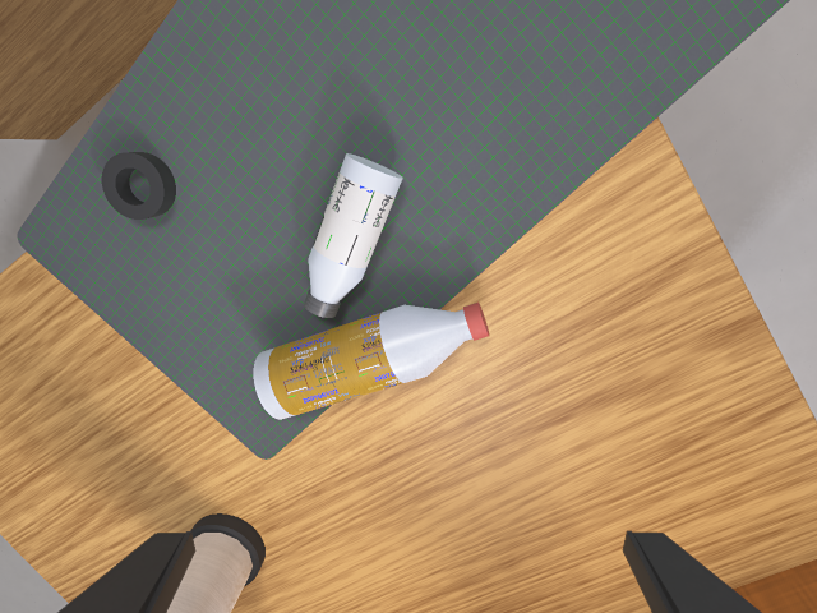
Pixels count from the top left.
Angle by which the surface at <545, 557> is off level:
0°
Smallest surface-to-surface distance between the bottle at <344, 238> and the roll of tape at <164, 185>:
13.8cm
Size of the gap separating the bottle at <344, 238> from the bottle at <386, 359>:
0.9cm
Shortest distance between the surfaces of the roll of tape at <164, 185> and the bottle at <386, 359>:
15.2cm
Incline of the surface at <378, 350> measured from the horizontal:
21°
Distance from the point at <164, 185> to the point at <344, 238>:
17.1cm
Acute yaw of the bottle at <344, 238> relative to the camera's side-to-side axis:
67°
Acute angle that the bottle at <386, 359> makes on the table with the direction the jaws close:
21°
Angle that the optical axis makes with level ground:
71°
